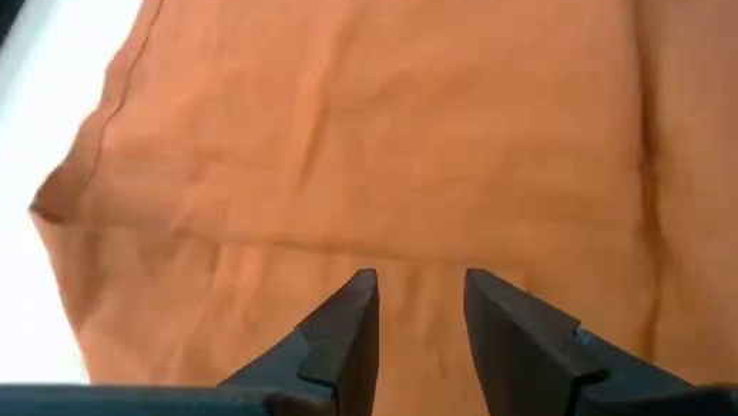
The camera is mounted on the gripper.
In this picture, how far from the camera is pixel (636, 148), in centimetres?
Answer: That's 12 cm.
Can you tell how far pixel (423, 368) is from the camera, in centimetres?
Answer: Close to 12 cm.
What depth would a depth sensor at the camera report for pixel (668, 79), in centimetres?
Answer: It's roughly 13 cm from the lens.
i need the depth for pixel (708, 231)
Answer in centimetres.
Answer: Looks like 11 cm.
depth of pixel (703, 46)
Answer in centimetres.
Answer: 13 cm, roughly.
Pixel (171, 53) and pixel (133, 240): which is further from the camera?
Answer: I think pixel (171, 53).
